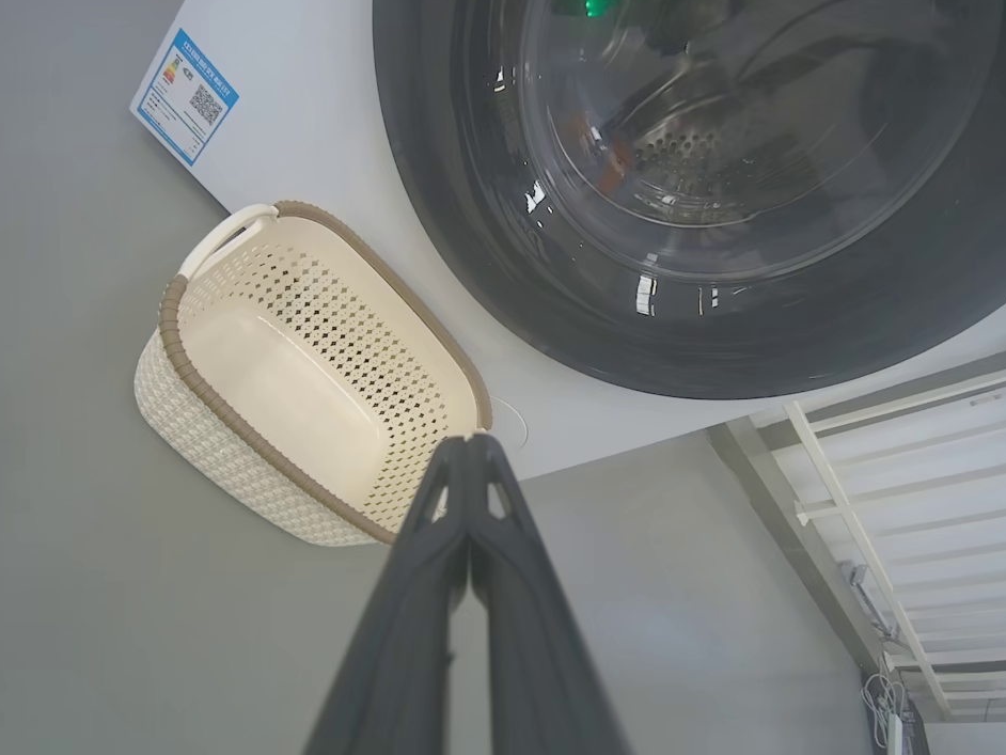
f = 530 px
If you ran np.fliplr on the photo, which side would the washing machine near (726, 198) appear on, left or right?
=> left
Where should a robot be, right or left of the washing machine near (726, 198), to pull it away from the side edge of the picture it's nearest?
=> left
